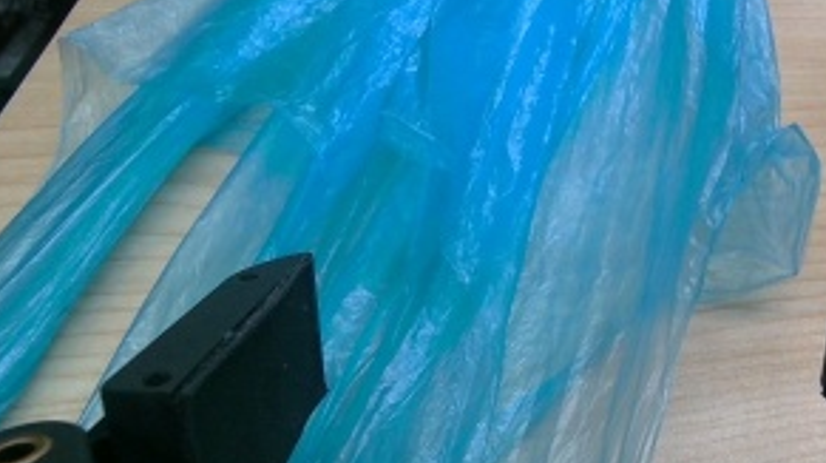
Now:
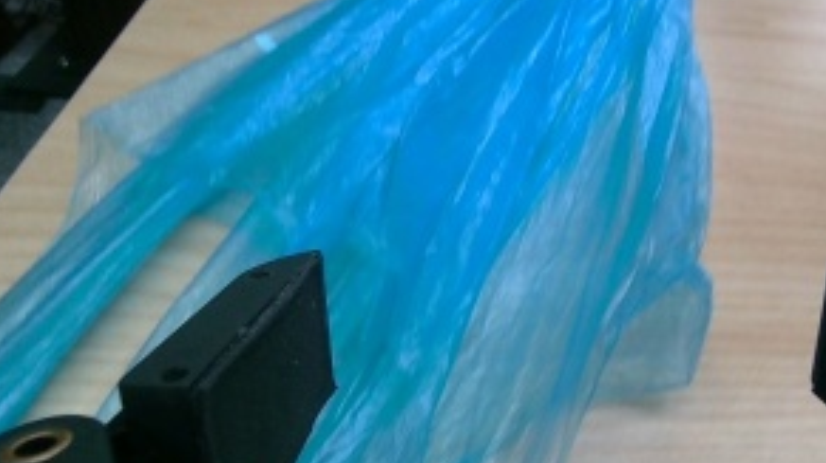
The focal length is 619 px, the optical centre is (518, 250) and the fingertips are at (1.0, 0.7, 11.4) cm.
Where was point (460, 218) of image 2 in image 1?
[504, 117]
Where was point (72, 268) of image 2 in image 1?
[69, 204]
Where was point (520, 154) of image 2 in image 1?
[562, 48]
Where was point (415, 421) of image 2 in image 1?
[485, 341]
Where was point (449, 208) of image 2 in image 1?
[491, 108]
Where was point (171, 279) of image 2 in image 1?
[181, 215]
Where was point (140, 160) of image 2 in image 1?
[134, 85]
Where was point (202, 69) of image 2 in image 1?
out of view
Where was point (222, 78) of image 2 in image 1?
out of view
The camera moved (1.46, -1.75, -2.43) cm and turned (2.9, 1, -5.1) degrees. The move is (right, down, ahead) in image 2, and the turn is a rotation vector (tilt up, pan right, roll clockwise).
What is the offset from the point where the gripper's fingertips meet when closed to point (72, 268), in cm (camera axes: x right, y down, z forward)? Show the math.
Match in image 1: (69, 204)
Lens distortion: small
Corrected for the turn = (69, 204) rotated by (-2.9, -1, 5.1) degrees = (59, 194)
Shift in y = 194 - 268 = -74 px
Pixels from centre = 194 - 250 = -56 px
Depth = (focal length × move down - pixels from centre × move ahead) / shift = (619 × (-1.75) - (-56) × (-2.43)) / (-74) = (-1083.25 - 136.08) / (-74) = -1219.33 / (-74) = 16.5 cm
Right of the camera ≈ -12.1 cm
Down from the camera ≈ 0.5 cm
Offset = (right, down, depth) - fingertips = (-12.1, 0.5, 16.5) - (1.0, 0.7, 11.4) = (-13.1, -0.2, 5.1) cm
Between the fingers? no
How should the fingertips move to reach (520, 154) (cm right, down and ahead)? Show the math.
Match in image 1: (562, 48)
Lens distortion: small
Corrected for the turn = (562, 48) rotated by (-2.9, -1, 5.1) degrees = (567, 86)
Shift in y = 86 - 154 = -68 px
Pixels from centre = 86 - 250 = -164 px
Depth = (focal length × move down - pixels from centre × move ahead) / shift = (619 × (-1.75) - (-164) × (-2.43)) / (-68) = (-1083.25 - 398.52) / (-68) = -1481.77 / (-68) = 21.8 cm
Right of the camera = (x - centre x) × depth / focal length = (520 - 518) × 21.8 / 619 = 0.1 cm
Down from the camera = (y - centre y) × depth / focal length = (154 - 250) × 21.8 / 619 = -3.4 cm
Offset = (right, down, depth) - fingertips = (0.1, -3.4, 21.8) - (1.0, 0.7, 11.4) = (-0.9, -4.1, 10.4) cm
Between the fingers? no
